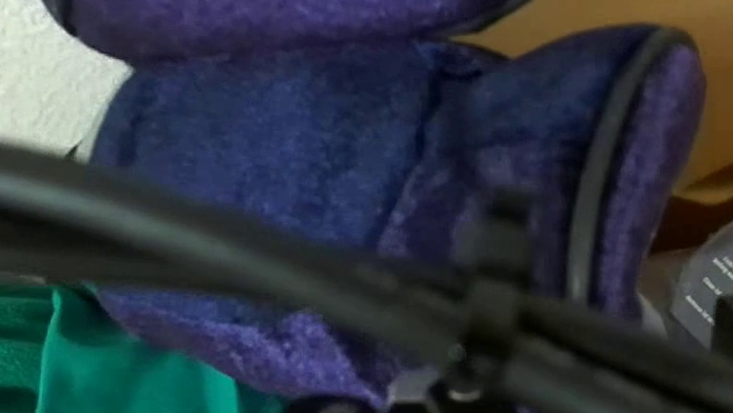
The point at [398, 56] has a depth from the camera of 19.3 centimeters.
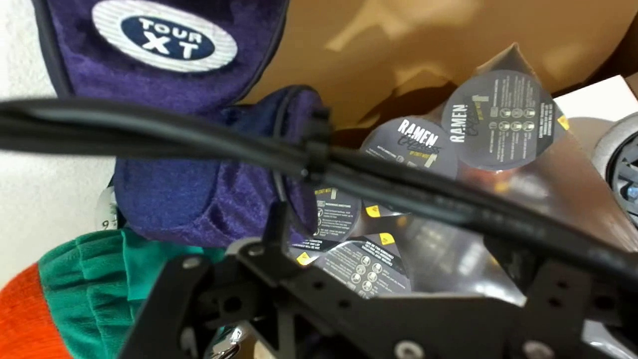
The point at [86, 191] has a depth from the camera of 72.1 centimeters.
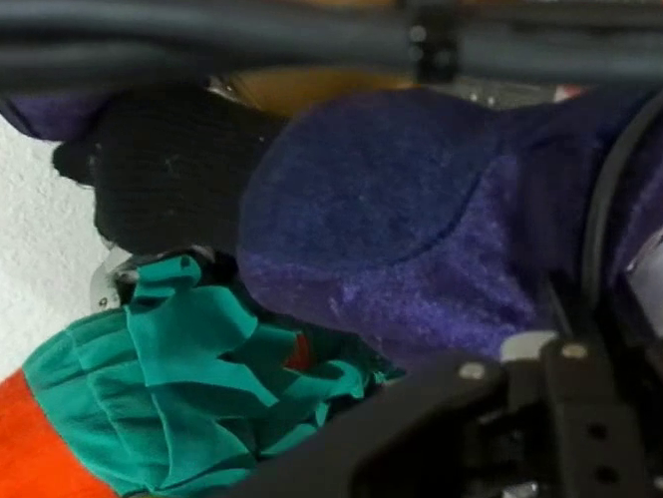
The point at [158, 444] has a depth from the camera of 47.6 centimeters.
